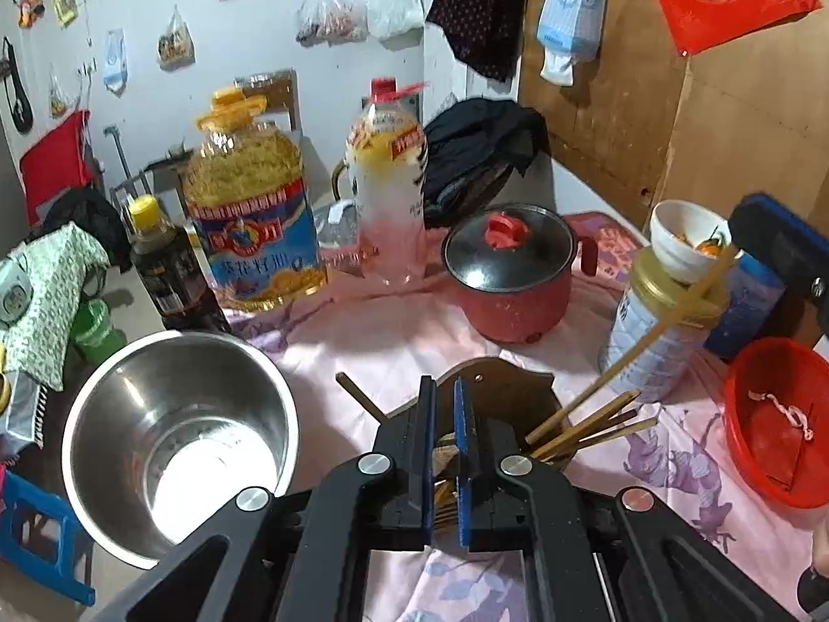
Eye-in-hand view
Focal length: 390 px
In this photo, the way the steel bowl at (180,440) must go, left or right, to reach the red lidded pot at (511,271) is right.
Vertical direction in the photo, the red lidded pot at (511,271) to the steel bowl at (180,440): down.
